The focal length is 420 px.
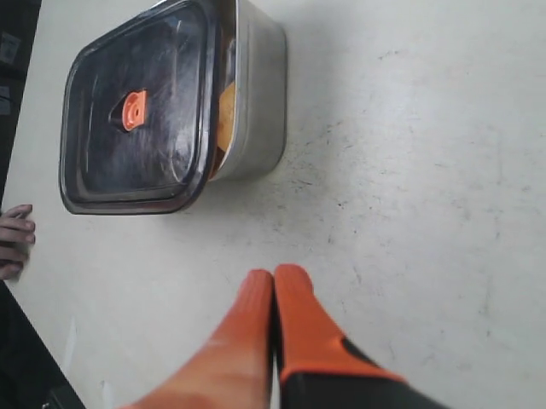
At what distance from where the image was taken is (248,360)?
0.073 meters

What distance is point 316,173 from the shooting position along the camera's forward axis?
0.288 metres

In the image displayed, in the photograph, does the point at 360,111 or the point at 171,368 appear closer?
the point at 360,111

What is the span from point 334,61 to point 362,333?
0.176 m

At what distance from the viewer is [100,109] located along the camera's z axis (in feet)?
1.091

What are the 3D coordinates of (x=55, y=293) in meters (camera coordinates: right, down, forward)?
(-0.288, 0.142, 0.568)

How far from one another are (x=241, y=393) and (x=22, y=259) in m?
0.712

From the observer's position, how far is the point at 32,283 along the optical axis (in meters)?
0.631

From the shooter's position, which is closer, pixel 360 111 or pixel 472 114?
pixel 472 114

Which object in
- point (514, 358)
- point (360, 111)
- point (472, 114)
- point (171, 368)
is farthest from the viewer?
point (171, 368)

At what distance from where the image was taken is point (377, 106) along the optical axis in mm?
260

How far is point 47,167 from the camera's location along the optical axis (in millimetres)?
632

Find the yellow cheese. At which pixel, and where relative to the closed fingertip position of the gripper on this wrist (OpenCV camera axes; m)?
(226, 115), offset (-0.029, -0.077, 0.131)

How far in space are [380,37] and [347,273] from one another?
5.86 inches

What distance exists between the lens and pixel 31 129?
0.698m

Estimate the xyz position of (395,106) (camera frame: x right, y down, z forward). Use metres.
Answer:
(0.074, -0.049, 0.252)

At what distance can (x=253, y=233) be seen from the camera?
1.062ft

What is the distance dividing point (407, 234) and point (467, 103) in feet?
0.255
